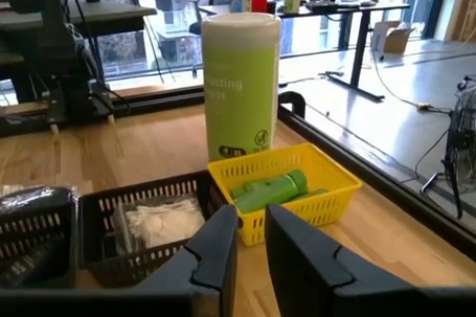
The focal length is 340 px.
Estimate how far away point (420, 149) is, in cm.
235.4
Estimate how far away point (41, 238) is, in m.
0.363
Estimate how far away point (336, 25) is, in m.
4.150
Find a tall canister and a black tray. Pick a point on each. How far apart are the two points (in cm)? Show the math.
Tall canister: pixel (241, 35), depth: about 41.2 cm
Black tray: pixel (119, 271), depth: about 31.1 cm
Offset across the image: about 27.9 cm
Depth offset = 41.2 - 31.1 = 10.1 cm
Total distance = sqrt(offset across the image^2 + depth offset^2) = sqrt(27.9^2 + 10.1^2) = 29.7 cm
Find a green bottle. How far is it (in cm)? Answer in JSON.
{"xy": [285, 187], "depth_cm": 39.5}
